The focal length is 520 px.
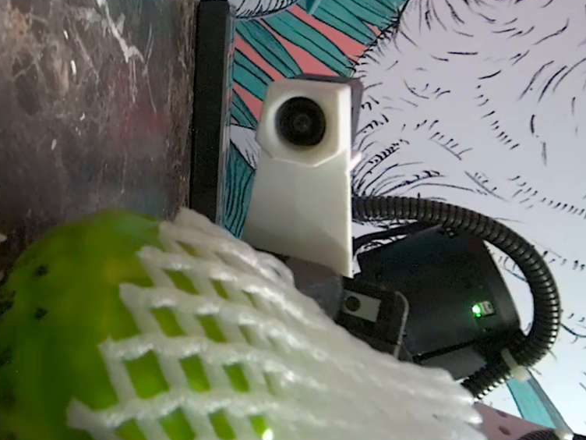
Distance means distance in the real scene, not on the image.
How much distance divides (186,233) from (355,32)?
0.68 meters

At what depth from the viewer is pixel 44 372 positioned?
0.09m

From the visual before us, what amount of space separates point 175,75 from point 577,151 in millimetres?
552

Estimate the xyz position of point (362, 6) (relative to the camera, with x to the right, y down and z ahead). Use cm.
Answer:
(8.2, -26.4, 74.8)

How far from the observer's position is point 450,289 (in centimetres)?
29.7

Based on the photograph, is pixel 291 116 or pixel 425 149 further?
pixel 425 149

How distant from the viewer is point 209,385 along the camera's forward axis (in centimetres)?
10.2

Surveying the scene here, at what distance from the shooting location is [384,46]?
2.469ft

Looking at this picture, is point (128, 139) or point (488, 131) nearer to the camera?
point (128, 139)

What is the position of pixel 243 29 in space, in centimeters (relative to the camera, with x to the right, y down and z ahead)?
(-7.0, -24.9, 73.8)

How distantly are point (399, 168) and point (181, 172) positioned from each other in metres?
0.37

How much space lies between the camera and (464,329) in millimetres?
298

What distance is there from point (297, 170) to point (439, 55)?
567 millimetres

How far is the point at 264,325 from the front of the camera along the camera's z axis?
11.8cm

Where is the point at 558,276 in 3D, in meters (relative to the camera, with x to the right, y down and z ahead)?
(0.289, 0.058, 0.774)

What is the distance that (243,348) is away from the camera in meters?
0.11

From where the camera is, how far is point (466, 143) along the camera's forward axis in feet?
2.50

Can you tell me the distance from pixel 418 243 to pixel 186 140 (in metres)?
0.25

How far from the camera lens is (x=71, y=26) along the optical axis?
0.519 ft

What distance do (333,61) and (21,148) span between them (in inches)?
25.89
